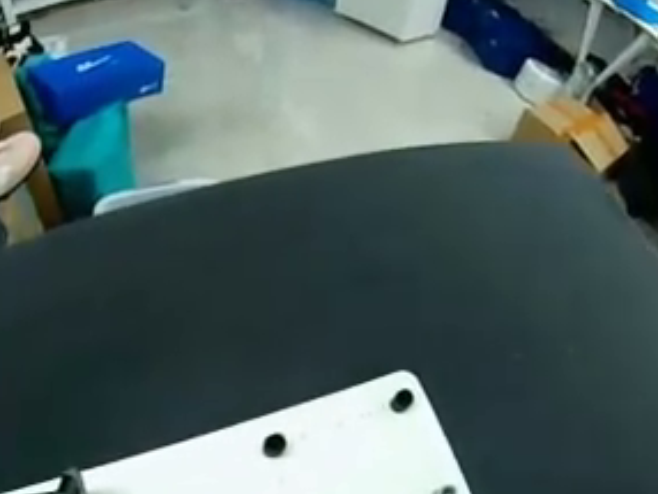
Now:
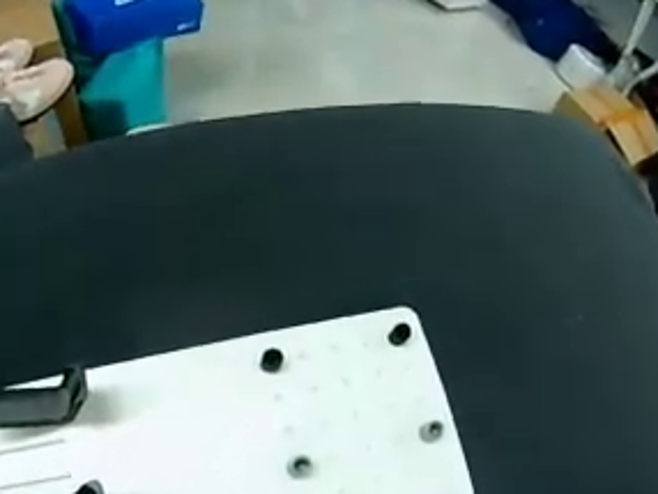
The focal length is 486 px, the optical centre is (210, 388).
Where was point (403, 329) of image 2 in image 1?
[405, 395]
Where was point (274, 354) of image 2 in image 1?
[277, 439]
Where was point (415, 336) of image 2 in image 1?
[417, 400]
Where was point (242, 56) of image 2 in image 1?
[206, 112]
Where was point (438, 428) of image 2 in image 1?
[451, 492]
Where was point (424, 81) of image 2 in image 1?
[386, 118]
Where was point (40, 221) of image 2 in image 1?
[20, 313]
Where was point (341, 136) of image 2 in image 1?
[319, 195]
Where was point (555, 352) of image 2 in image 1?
[556, 391]
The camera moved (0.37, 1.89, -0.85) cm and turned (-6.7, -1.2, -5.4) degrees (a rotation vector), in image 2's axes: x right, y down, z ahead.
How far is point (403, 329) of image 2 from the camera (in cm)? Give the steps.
Same point in image 1: (405, 395)
Lens distortion: too large to triangulate
Depth: about 27.2 cm
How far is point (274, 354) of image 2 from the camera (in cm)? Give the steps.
Same point in image 1: (277, 439)
Lens distortion: small
With the camera's turn undone = (277, 439) rotated by (6.7, 1.2, 5.4) degrees = (285, 389)
Disparity in y = 389 - 354 = 35 px
Pixels from centre = 389 - 388 = 1 px
Depth = (focal length * move down - pixels from centre * move ahead) / disparity = (486 * 1.89 - 1 * (-0.85)) / 35 = (918.54 - (-0.85)) / 35 = 919.39 / 35 = 26.3 cm
